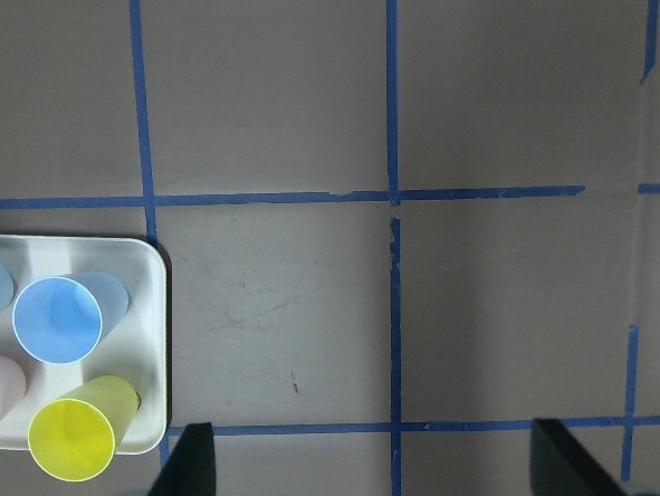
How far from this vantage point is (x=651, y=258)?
51.1 cm

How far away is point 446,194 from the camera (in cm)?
50.4

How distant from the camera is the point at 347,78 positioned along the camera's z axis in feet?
1.608

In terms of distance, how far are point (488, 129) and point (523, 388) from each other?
0.263 m

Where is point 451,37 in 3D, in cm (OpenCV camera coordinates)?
(11.4, -19.7, 48.5)

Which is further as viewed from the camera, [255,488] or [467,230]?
[255,488]

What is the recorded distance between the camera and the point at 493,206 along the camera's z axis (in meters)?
0.505

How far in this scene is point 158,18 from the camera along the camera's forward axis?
0.484 metres

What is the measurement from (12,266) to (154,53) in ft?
0.831

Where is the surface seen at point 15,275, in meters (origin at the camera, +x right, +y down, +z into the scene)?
(-0.314, 0.027, 0.515)

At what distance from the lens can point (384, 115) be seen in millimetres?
494

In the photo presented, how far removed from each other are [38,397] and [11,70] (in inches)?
12.84

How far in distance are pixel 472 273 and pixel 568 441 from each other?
0.394m

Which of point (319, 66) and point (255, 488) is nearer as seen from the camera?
point (319, 66)

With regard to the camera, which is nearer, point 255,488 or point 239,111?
point 239,111

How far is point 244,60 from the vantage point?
489 mm

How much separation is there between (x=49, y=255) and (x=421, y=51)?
1.351 ft

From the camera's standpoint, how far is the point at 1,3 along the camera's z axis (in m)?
0.483

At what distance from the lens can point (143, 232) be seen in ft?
1.676

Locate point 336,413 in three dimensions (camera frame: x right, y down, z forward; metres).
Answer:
(0.007, 0.171, 0.534)

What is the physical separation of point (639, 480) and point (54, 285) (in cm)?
61.7
